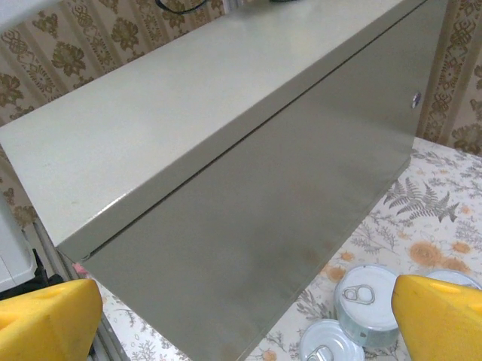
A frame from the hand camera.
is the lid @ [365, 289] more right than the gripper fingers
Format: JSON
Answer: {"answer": true}
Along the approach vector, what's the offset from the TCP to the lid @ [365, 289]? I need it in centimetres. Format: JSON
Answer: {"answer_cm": 17.4}
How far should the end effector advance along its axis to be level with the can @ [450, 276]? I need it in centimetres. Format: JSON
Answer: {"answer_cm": 21.8}
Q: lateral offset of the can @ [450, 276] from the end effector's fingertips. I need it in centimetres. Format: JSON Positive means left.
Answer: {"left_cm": -27.0}
